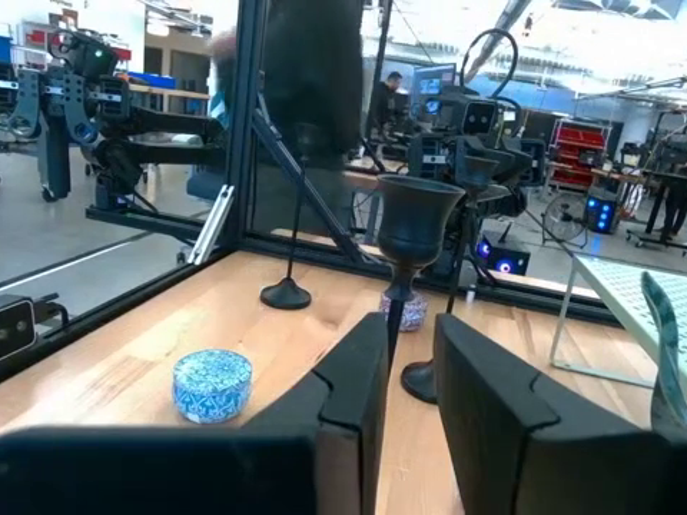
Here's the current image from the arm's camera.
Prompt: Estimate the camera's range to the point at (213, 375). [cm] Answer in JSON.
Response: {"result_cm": 37.3}

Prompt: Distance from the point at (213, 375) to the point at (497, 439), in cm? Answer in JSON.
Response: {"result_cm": 33.7}

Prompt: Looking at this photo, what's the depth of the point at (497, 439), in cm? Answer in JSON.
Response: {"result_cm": 6.7}

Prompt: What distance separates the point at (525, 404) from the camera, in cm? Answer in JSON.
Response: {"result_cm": 6.3}

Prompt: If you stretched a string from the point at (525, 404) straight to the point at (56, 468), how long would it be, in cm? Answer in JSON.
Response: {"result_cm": 5.4}

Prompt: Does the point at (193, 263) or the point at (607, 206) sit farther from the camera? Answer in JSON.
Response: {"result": "point at (607, 206)"}

